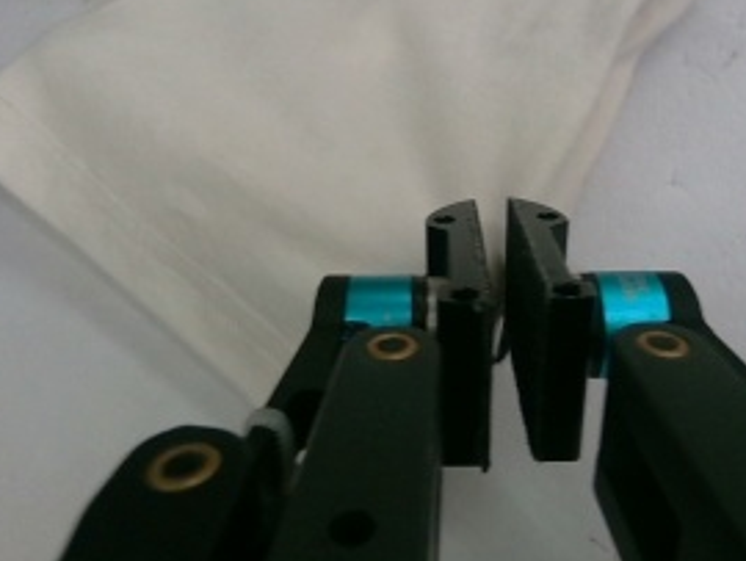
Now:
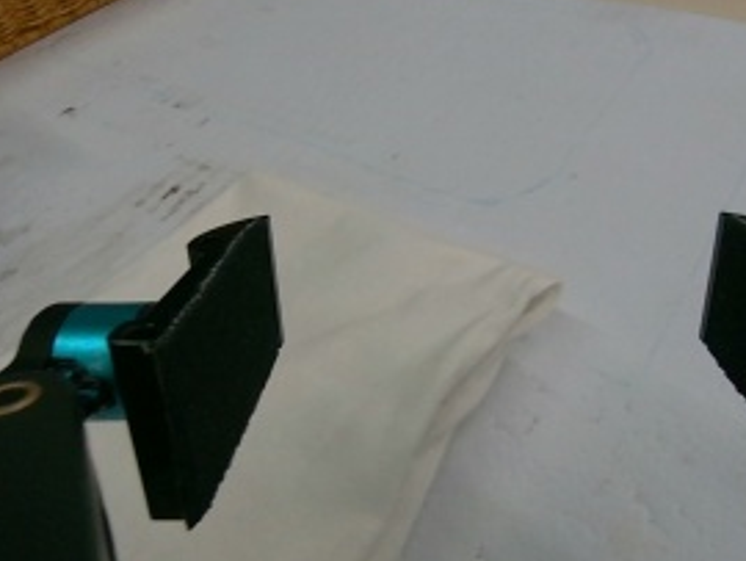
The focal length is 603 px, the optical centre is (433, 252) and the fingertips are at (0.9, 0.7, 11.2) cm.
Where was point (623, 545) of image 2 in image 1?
out of view
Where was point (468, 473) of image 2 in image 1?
[656, 107]
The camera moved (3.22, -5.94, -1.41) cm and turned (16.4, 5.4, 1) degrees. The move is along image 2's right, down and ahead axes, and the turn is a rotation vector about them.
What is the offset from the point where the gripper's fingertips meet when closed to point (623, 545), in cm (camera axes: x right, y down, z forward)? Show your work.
In image 1: out of view, so can't triangulate
Estimated depth ≈ 16.2 cm
Right of the camera = (x - centre x) * depth / focal length = (623 - 433) * 16.2 / 603 = 5.1 cm
Down from the camera = (y - centre y) * depth / focal length = (545 - 252) * 16.2 / 603 = 7.9 cm
Offset = (right, down, depth) - fingertips = (5.1, 7.9, 16.2) - (0.9, 0.7, 11.2) = (4.2, 7.2, 5.0) cm
Would the fingertips close on that exact spot? no
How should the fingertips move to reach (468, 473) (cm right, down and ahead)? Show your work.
In image 1: (656, 107)
Lens distortion: small
Corrected for the turn = (656, 107) rotated by (-16.4, -5.4, -1) degrees = (587, 281)
Shift in y = 281 - 473 = -192 px
Pixels from centre = 281 - 252 = 29 px
Depth = (focal length * move down - pixels from centre * move ahead) / shift = (603 * (-5.94) - 29 * (-1.41)) / (-192) = (-3581.82 - (-40.89)) / (-192) = -3540.93 / (-192) = 18.4 cm
Right of the camera = (x - centre x) * depth / focal length = (468 - 433) * 18.4 / 603 = 1.1 cm
Down from the camera = (y - centre y) * depth / focal length = (473 - 252) * 18.4 / 603 = 6.7 cm
Offset = (right, down, depth) - fingertips = (1.1, 6.7, 18.4) - (0.9, 0.7, 11.2) = (0.2, 6.0, 7.2) cm
Would the fingertips close on that exact spot? no
